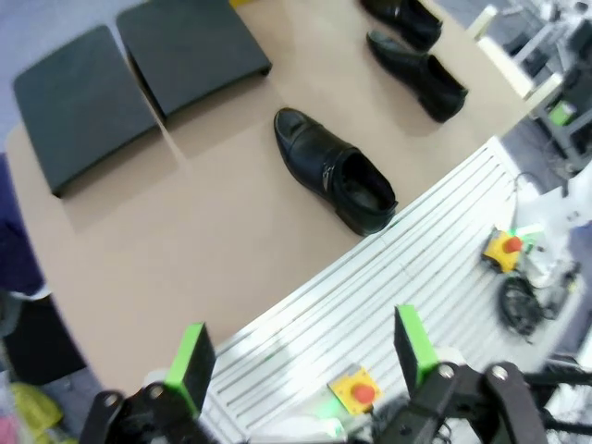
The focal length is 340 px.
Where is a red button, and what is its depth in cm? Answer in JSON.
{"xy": [363, 392], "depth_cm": 54.3}
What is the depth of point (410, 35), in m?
0.695
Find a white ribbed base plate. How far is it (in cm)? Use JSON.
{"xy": [336, 323], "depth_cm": 65.9}
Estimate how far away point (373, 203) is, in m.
0.547
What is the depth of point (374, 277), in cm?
69.8
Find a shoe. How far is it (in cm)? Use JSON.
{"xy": [324, 162], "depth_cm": 51.6}
